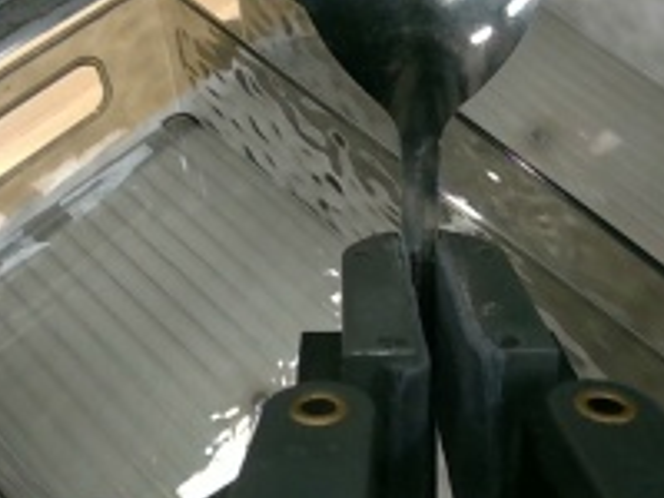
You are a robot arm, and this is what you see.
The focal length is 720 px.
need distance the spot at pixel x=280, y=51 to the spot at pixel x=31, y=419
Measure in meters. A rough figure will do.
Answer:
0.18
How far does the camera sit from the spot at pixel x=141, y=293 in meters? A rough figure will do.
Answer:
0.29
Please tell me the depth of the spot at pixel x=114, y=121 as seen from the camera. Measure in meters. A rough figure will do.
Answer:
0.31
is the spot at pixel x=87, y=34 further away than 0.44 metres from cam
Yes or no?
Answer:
No.
